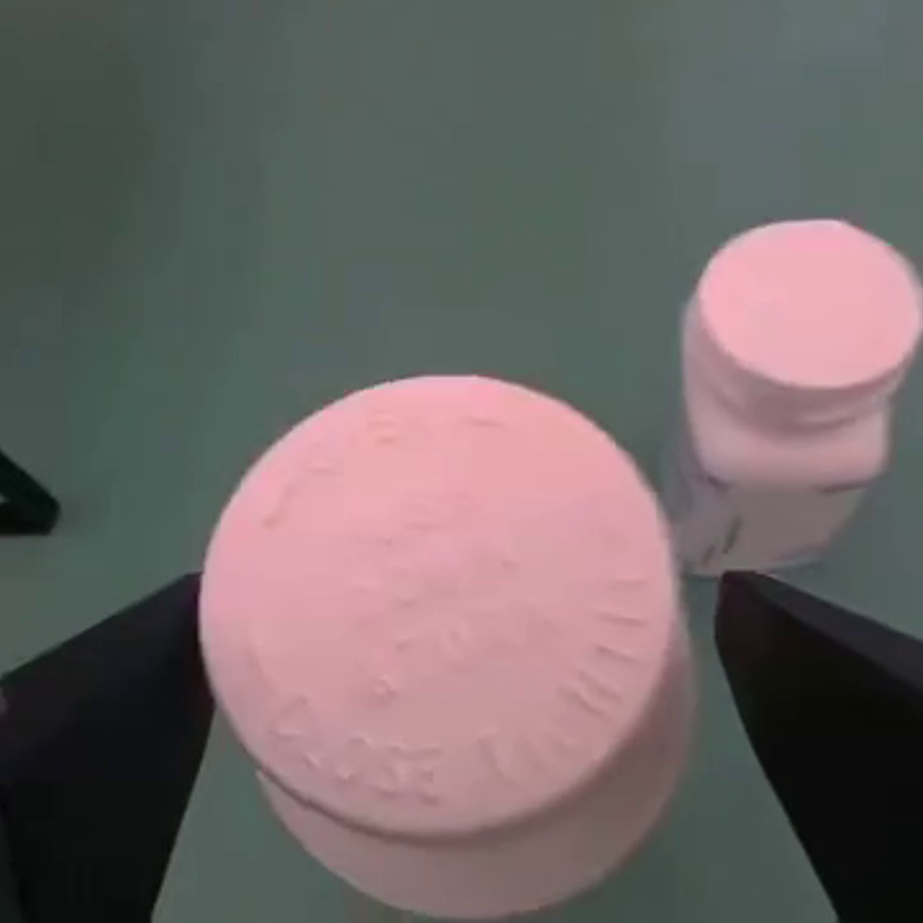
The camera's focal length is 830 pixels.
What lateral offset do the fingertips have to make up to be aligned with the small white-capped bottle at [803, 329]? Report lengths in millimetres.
Right: 63 millimetres
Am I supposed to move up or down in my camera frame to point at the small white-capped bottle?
Up
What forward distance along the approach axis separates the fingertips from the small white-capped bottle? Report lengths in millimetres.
52 millimetres
